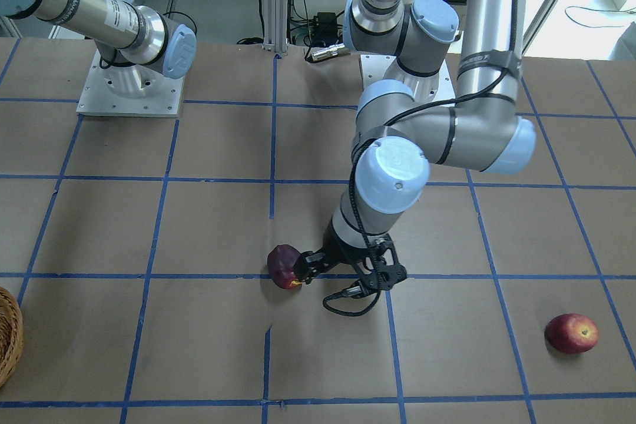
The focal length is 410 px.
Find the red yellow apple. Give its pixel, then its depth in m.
(566, 332), 0.766 m
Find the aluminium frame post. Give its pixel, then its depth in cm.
(275, 11), 108.8 cm
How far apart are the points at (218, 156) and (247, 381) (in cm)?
52.3
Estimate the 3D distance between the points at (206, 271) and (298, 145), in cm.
39.0
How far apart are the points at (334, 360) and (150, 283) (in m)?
0.399
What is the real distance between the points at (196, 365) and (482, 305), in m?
0.577
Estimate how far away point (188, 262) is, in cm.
85.9
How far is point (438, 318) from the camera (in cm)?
82.7
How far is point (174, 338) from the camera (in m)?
0.781
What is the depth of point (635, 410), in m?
0.756
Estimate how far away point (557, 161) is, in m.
1.039
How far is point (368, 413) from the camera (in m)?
0.733
